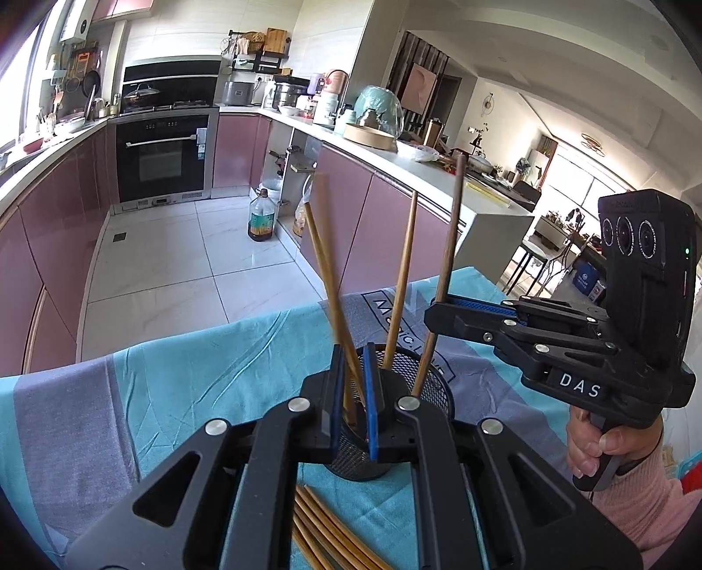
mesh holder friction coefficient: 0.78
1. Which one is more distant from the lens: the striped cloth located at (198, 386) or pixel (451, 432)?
The striped cloth located at (198, 386)
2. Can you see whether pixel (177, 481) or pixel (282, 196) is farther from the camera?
Pixel (282, 196)
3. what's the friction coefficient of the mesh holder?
The mesh holder's friction coefficient is 0.78.
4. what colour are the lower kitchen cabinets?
The lower cabinets are a pinkish purple.
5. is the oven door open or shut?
The oven door is shut.
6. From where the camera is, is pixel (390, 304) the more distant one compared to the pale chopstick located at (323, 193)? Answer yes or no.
No
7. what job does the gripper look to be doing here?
Putting chopsticks into a mesh holder, or taking them out.
